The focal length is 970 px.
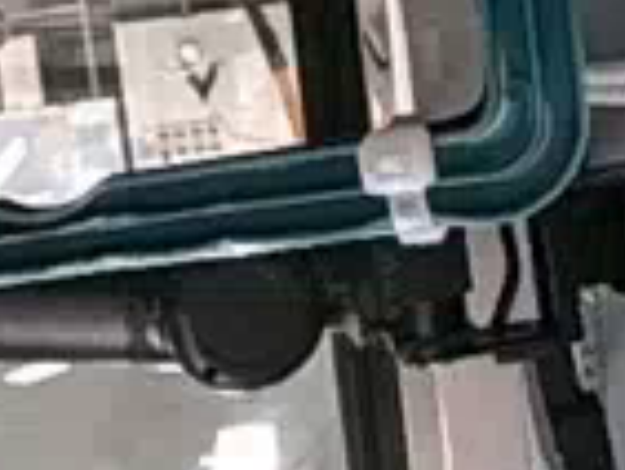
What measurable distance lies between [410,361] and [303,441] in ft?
0.75

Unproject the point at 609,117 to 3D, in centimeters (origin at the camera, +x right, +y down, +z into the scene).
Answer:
(17.7, -7.0, 58.6)

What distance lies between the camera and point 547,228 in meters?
0.47

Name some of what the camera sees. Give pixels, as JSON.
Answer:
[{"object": "basket", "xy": [219, 210]}]

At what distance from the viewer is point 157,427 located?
70.6 centimetres

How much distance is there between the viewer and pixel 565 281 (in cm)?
46.9

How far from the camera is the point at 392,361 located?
616mm

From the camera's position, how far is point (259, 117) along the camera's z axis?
666 mm

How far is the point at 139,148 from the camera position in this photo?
2.247 feet

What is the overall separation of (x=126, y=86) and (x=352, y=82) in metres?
0.18

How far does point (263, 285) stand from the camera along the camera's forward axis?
0.43m

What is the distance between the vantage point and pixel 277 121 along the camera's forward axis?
66.4cm

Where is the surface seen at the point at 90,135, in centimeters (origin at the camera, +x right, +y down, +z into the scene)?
(-16.0, -7.1, 68.9)

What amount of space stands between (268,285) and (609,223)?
6.44 inches
